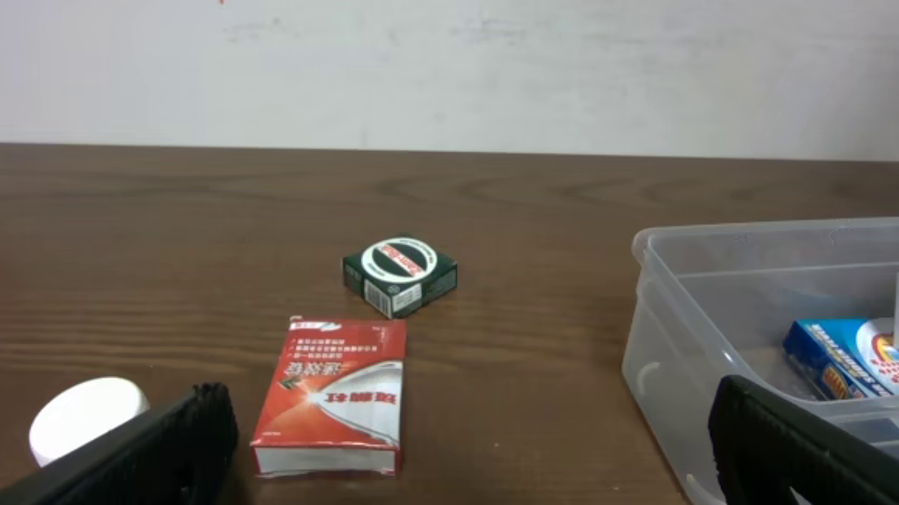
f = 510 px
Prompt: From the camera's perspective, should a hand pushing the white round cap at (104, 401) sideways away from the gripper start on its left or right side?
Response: right

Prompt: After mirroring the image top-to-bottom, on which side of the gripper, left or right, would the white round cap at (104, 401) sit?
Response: left

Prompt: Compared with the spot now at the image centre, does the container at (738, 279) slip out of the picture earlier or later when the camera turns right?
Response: later

